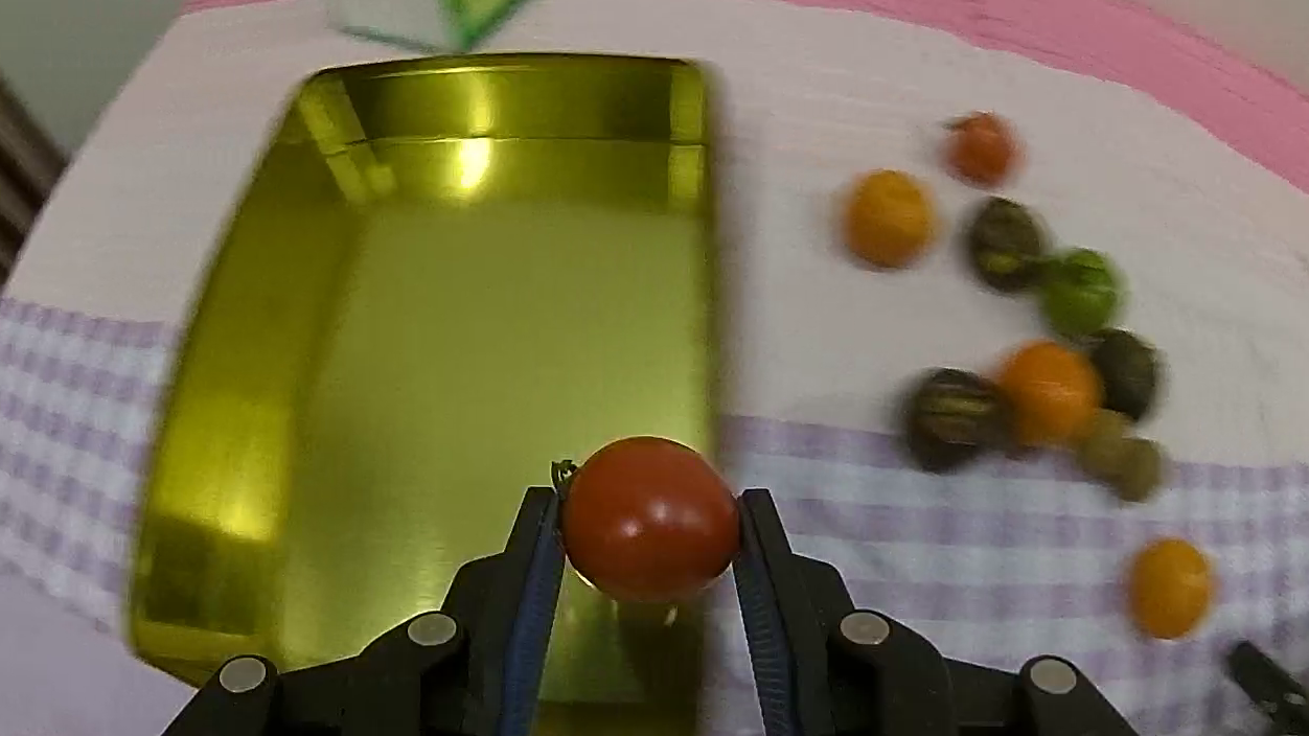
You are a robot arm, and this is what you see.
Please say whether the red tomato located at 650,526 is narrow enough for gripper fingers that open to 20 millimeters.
no
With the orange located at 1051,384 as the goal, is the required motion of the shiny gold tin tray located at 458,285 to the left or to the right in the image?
right
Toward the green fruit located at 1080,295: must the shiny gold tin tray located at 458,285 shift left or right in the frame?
right
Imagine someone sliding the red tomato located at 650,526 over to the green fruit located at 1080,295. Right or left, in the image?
right
